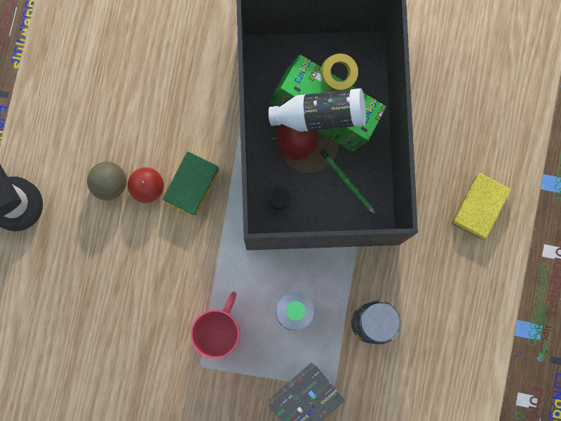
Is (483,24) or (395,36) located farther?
(483,24)

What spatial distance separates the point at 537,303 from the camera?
2614mm

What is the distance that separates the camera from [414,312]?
1.770 metres

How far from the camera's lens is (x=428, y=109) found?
1.811 m

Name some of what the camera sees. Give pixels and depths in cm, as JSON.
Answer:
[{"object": "mug", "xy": [216, 331], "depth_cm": 175.8}, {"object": "bottle", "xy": [321, 111], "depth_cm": 158.7}]

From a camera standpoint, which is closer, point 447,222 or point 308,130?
point 308,130

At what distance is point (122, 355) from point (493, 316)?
0.628 m

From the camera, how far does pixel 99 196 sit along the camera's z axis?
5.701 feet

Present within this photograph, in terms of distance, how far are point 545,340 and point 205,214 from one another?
3.865ft

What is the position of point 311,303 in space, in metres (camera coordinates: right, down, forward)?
(0.048, 0.148, 1.667)

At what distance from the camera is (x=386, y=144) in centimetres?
180.0

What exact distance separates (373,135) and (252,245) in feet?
0.986

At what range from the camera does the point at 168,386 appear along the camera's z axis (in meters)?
1.750

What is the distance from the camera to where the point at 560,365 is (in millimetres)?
2596

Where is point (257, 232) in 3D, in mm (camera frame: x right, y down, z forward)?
(-39, 37, 1779)

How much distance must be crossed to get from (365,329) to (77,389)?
19.67 inches

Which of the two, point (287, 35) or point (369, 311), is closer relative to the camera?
point (369, 311)

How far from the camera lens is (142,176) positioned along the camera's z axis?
1.736 m
